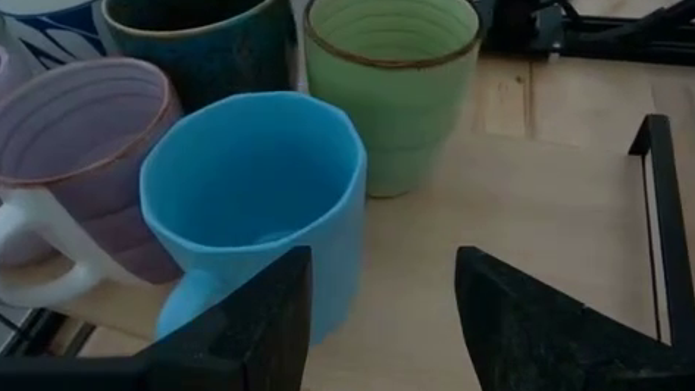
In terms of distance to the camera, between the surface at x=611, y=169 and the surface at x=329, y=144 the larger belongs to the surface at x=611, y=169.
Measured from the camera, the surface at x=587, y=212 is 10.7in away.
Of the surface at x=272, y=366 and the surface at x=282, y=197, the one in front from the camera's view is the surface at x=272, y=366.
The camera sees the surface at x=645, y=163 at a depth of 11.3in.
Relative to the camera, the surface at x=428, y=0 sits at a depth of 10.0in.
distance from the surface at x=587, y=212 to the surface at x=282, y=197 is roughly 6.8in
